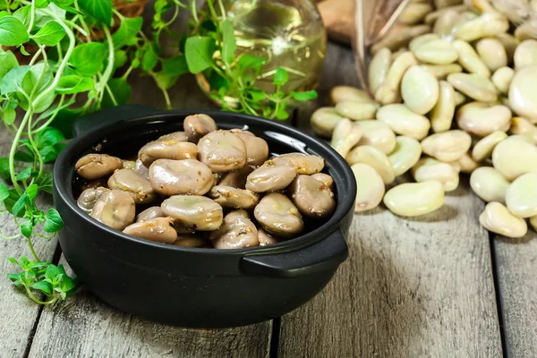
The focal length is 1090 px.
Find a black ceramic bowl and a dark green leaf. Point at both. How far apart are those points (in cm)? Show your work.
Black ceramic bowl: at (196, 269), depth ≈ 42.6 cm
Dark green leaf: at (228, 41), depth ≈ 58.7 cm
Gap in the image plane ≈ 11.0 cm
Depth gap = 58.7 - 42.6 = 16.1 cm
Distance = sqrt(gap in the image plane^2 + depth gap^2) = sqrt(11.0^2 + 16.1^2) = 19.5 cm
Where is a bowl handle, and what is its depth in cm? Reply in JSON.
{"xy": [300, 259], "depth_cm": 42.8}
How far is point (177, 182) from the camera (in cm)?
45.6
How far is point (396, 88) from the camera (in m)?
0.63
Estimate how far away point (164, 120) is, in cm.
52.1
